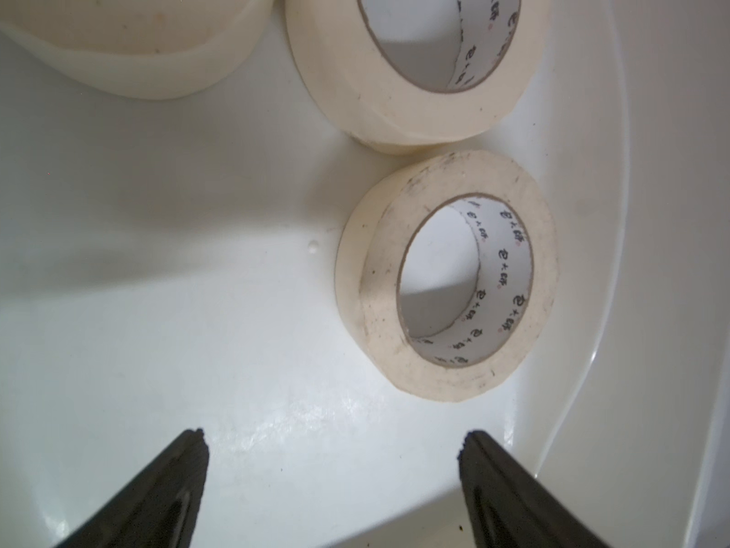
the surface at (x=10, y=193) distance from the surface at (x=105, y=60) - 6.6 cm.
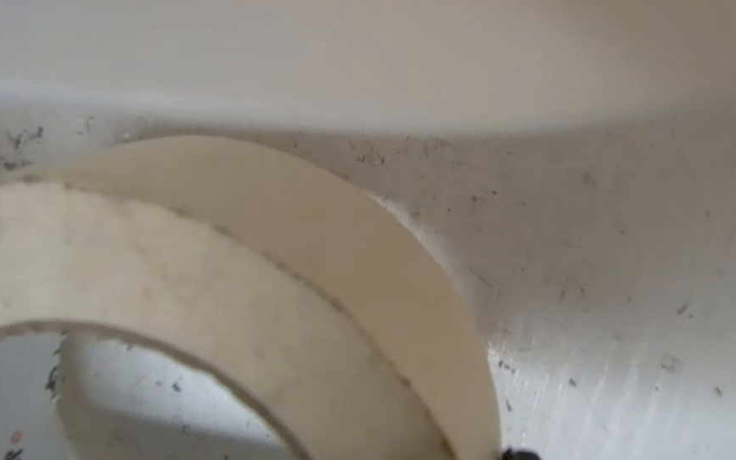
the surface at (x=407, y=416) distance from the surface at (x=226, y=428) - 9.2 cm.
